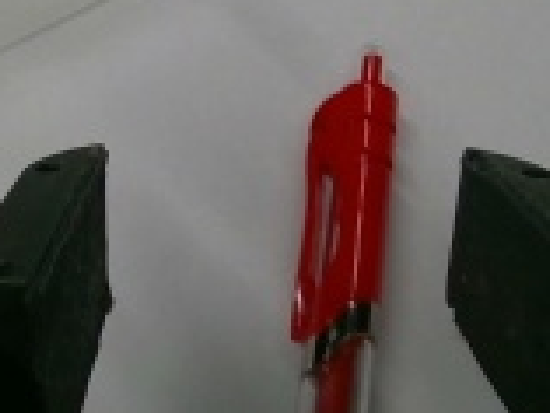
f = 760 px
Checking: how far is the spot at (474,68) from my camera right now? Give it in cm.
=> 16.1 centimeters
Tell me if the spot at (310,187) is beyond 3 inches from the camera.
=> yep
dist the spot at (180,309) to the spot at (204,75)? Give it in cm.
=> 5.1 centimeters
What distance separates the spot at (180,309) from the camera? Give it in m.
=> 0.137 meters
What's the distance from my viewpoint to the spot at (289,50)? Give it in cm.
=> 16.2 centimeters
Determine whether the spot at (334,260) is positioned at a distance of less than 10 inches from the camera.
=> yep
